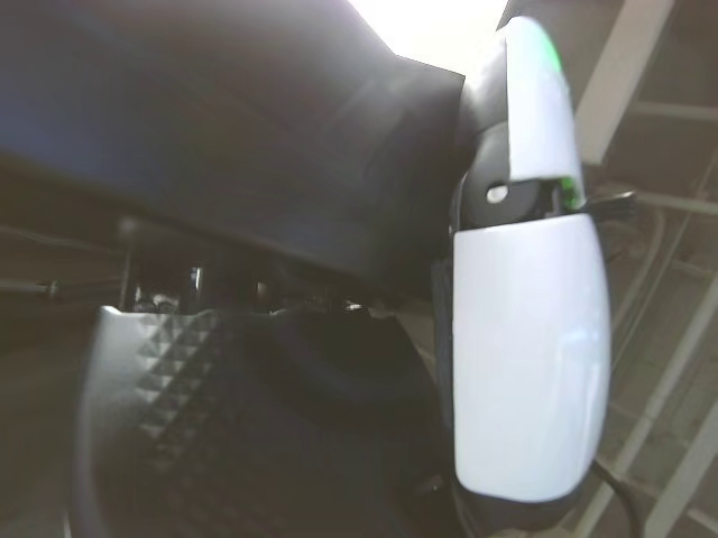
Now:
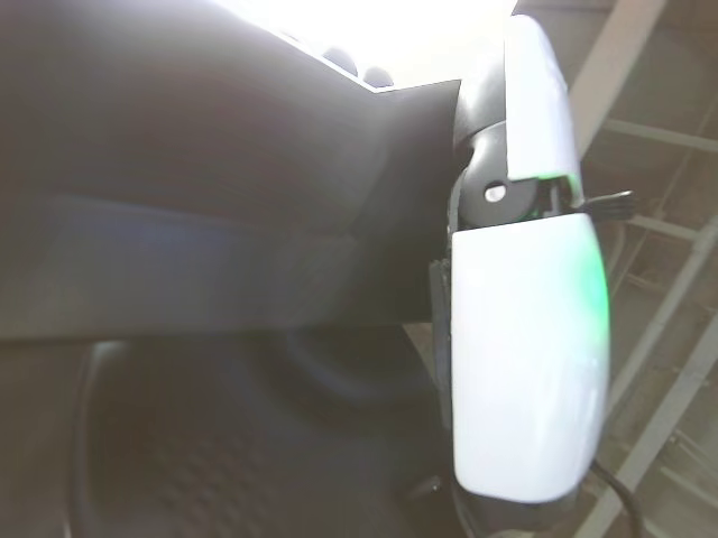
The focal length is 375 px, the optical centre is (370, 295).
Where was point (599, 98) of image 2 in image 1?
[623, 82]
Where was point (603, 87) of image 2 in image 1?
[626, 71]
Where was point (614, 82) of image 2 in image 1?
[637, 64]
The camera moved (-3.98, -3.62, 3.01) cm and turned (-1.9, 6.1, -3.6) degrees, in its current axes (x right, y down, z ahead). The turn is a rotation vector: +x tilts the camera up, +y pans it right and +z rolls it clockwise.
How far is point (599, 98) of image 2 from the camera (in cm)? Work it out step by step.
Same point in image 1: (623, 82)
Lens distortion: too large to triangulate
Estimated depth ≈ 171.8 cm
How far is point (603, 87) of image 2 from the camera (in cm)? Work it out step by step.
Same point in image 1: (626, 71)
Lens distortion: too large to triangulate
Estimated depth ≈ 171.2 cm
